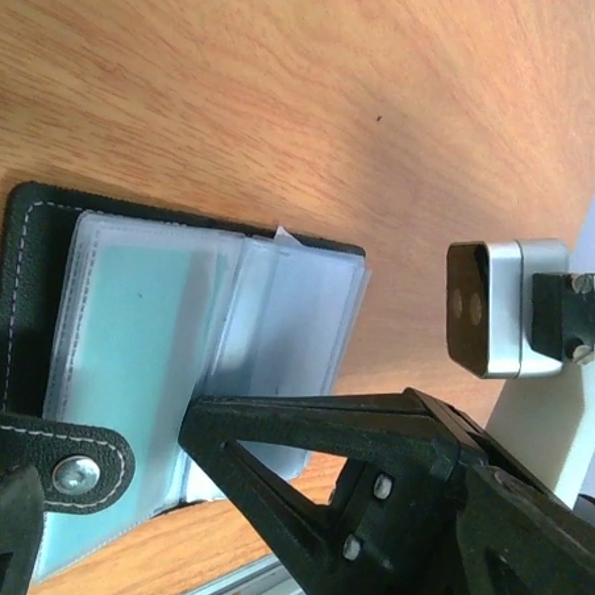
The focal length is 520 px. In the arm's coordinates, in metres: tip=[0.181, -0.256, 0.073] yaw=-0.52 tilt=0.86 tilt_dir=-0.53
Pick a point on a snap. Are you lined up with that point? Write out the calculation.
Snap: at (77, 475)
Spot straight below the gripper: (87, 385)
Offset right in the picture ≈ -0.015 m
Offset up in the picture ≈ -0.006 m
Picture right, in the arm's axes = (cos(yaw), sin(yaw)) = (cos(-0.52), sin(-0.52)) = (0.868, -0.497)
Picture up, in the arm's axes = (-sin(yaw), cos(yaw)) = (0.497, 0.868)
Move = offset right × picture right + offset up × picture up = -0.015 × (0.868, -0.497) + (-0.006) × (0.497, 0.868) = (-0.016, 0.002) m
Target = tip + move = (0.181, -0.256) + (-0.016, 0.002) = (0.165, -0.254) m
Distance to move = √((-0.016)² + 0.002²) = 0.016 m
Lined up (within 0.02 m)? 0.016 < 0.02, so yes
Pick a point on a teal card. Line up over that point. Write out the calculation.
Teal card: at (138, 362)
Spot straight below the gripper: (87, 385)
Offset right in the picture ≈ 0.017 m
Offset up in the picture ≈ -0.002 m
Picture right, in the arm's axes = (cos(yaw), sin(yaw)) = (cos(-0.52), sin(-0.52)) = (0.868, -0.497)
Picture up, in the arm's axes = (-sin(yaw), cos(yaw)) = (0.497, 0.868)
Move = offset right × picture right + offset up × picture up = 0.017 × (0.868, -0.497) + (-0.002) × (0.497, 0.868) = (0.014, -0.010) m
Target = tip + move = (0.181, -0.256) + (0.014, -0.010) = (0.195, -0.266) m
Distance to move = √(0.014² + (-0.010)²) = 0.017 m
Lined up to begin with (within 0.02 m)? 0.017 < 0.02, so yes
